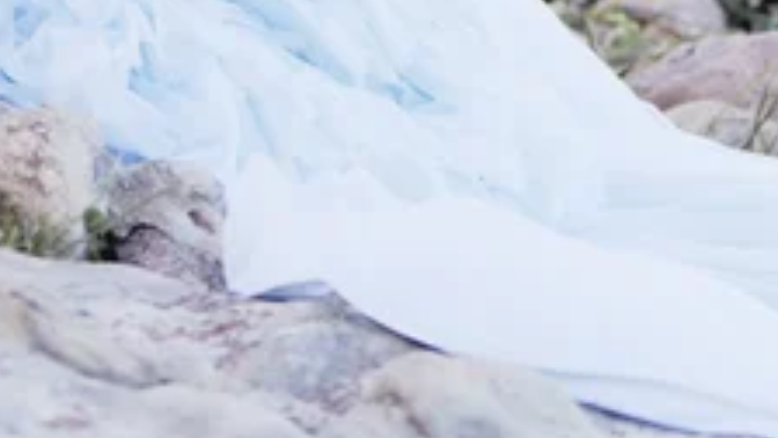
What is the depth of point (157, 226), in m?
3.672
